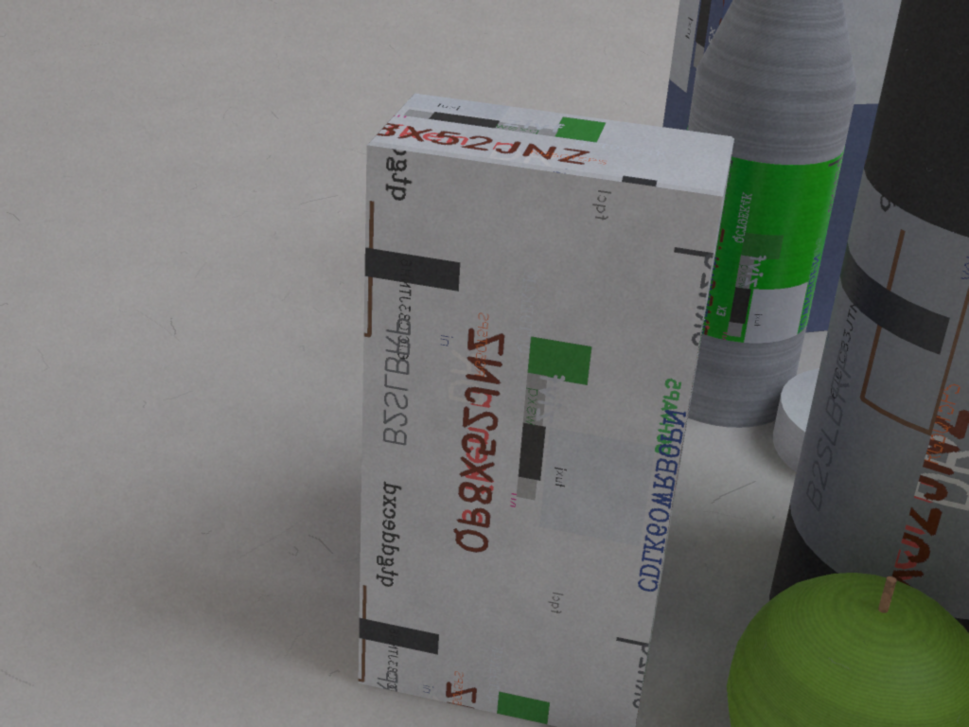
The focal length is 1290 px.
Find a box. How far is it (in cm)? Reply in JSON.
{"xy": [526, 399], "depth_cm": 32.8}
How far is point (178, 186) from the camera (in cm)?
71.1
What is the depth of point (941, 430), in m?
0.348
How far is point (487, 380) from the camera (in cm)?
32.8
